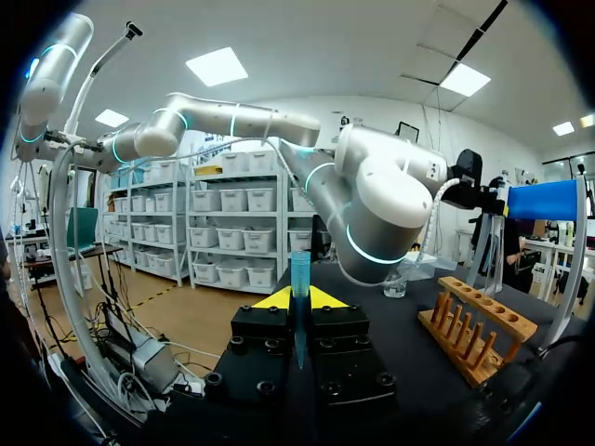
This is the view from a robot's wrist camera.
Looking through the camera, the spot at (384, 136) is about 0.9 ft away.
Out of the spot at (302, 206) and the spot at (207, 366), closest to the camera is the spot at (207, 366).
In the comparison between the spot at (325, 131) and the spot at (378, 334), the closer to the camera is the spot at (378, 334).
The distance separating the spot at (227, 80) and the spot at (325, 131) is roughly 4.8 ft.
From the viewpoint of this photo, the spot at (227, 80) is 6.2 ft away.
